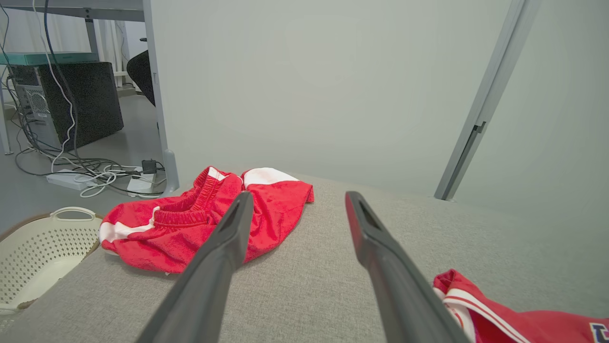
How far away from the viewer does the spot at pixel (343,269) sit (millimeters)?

273 mm

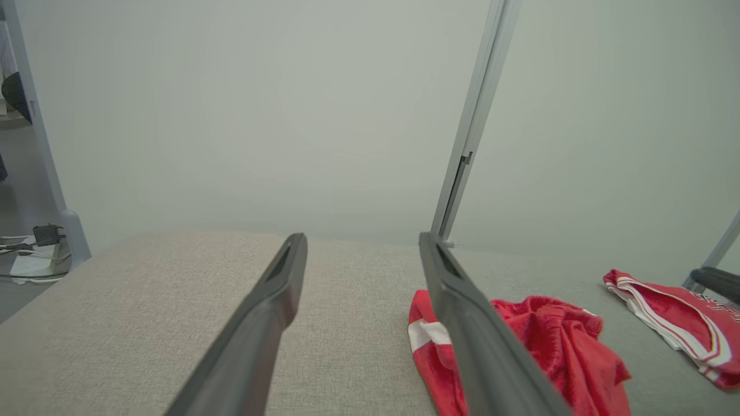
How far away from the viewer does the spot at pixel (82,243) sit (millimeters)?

735 mm

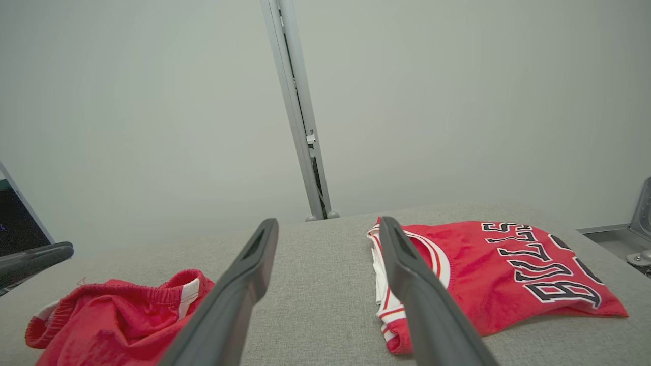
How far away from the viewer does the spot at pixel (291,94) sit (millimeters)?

657 mm

